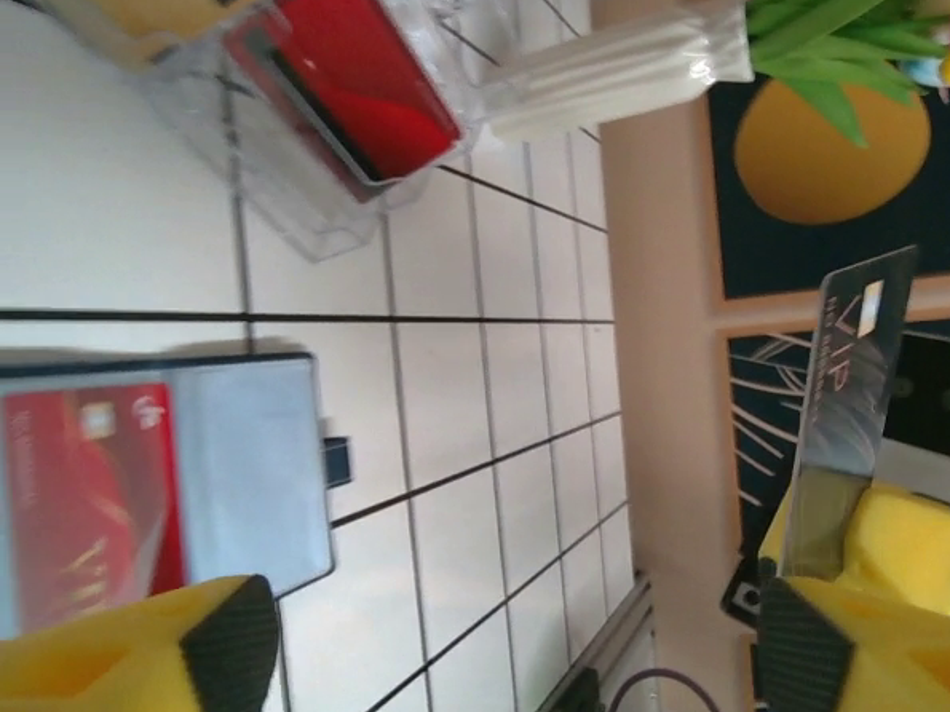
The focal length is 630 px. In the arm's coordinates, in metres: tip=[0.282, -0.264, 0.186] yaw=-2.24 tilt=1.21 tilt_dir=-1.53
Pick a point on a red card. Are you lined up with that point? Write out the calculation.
Red card: at (90, 450)
Spot straight below the gripper: left of the picture
Gap right in the picture ≈ 0.027 m
Gap up in the picture ≈ 0.030 m
Picture right, in the arm's axes = (cos(yaw), sin(yaw)) = (cos(-2.24), sin(-2.24)) = (-0.620, -0.784)
Picture up, in the arm's axes = (-sin(yaw), cos(yaw)) = (0.784, -0.620)
Move = gap right × picture right + gap up × picture up = 0.027 × (-0.620, -0.784) + 0.030 × (0.784, -0.620) = (0.007, -0.040) m
Goal = tip + move = (0.282, -0.264) + (0.007, -0.040) = (0.289, -0.304) m
Length of the move = √(0.007² + (-0.040)²) = 0.041 m
Lined up (within 0.02 m)? 0.041 ≥ 0.02, so no
